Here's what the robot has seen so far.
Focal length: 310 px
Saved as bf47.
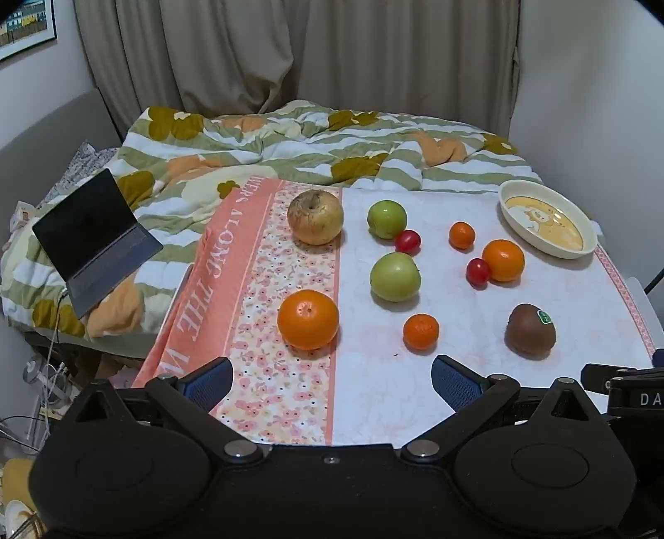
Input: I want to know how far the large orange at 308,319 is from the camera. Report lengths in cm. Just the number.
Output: 28
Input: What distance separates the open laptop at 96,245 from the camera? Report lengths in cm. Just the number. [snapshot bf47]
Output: 70
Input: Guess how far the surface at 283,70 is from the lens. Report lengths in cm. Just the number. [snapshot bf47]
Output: 110
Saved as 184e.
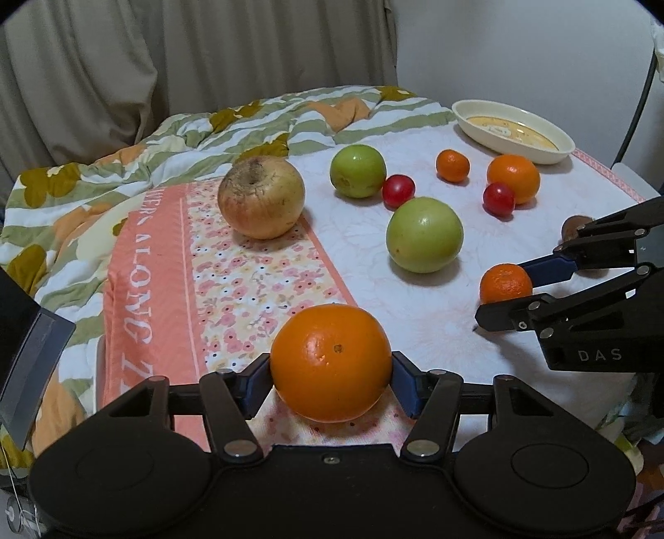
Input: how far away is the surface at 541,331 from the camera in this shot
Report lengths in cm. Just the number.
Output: 12
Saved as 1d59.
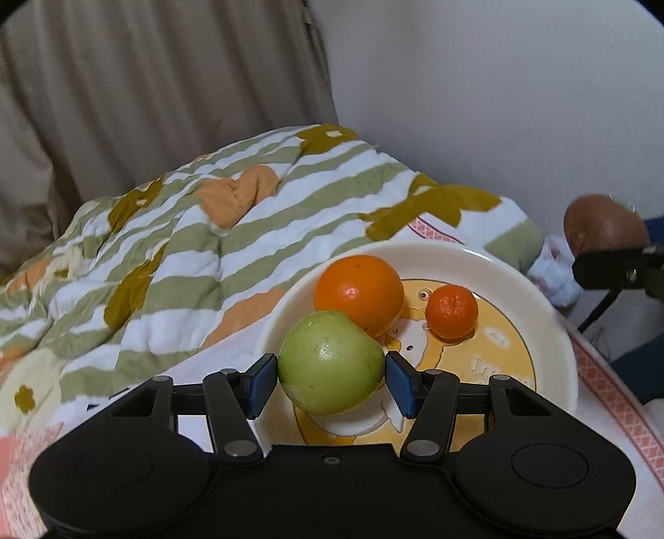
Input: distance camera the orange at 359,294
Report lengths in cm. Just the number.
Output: 19
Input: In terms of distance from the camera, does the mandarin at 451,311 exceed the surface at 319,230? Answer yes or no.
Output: No
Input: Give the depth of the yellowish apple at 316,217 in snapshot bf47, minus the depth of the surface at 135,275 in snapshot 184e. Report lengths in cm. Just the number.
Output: 13
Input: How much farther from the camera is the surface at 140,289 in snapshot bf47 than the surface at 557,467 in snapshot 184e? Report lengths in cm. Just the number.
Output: 57
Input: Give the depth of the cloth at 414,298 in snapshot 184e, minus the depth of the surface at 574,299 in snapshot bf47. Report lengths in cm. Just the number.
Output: -13
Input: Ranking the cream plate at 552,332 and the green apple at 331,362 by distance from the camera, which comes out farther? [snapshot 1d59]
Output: cream plate
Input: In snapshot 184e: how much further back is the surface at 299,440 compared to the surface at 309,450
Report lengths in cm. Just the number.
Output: 9
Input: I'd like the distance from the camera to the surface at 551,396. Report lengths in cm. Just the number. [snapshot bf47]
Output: 7
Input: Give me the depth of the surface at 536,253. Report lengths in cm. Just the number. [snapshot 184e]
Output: 23
